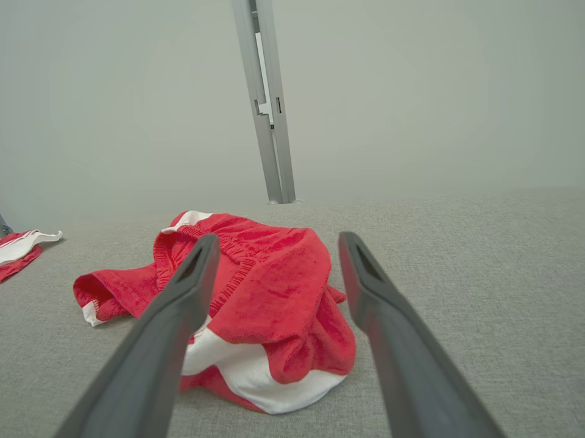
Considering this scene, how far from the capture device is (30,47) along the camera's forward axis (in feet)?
2.291

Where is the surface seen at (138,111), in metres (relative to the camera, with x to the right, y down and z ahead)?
(-0.400, -0.283, 0.753)

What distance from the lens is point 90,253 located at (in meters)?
0.414

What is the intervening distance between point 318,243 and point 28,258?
45.8cm

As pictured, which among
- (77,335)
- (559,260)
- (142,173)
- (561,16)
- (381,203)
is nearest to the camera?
(77,335)

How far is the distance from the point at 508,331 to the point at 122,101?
34.61 inches

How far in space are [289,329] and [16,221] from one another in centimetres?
126.9

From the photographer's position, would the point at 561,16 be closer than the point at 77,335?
No

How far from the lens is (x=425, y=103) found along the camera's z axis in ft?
2.199

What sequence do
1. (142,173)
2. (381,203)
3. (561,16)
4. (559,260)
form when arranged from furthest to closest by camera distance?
(142,173)
(561,16)
(381,203)
(559,260)

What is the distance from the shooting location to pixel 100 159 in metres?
0.831

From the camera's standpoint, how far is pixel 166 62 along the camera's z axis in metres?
0.690

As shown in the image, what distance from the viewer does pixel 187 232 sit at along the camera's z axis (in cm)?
32.7

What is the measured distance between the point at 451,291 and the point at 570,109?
0.640 metres

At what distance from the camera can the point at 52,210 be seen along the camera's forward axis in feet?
3.085

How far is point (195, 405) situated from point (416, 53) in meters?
0.707

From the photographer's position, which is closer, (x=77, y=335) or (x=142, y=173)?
(x=77, y=335)

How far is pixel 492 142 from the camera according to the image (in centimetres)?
69.3

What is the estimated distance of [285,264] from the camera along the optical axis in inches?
8.25

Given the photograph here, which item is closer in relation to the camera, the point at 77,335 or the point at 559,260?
the point at 77,335

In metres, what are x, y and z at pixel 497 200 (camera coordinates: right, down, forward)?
(0.276, -0.025, 0.426)

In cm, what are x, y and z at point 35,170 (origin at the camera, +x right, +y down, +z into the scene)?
(-80.9, -15.3, 87.3)

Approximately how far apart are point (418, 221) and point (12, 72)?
3.474 feet
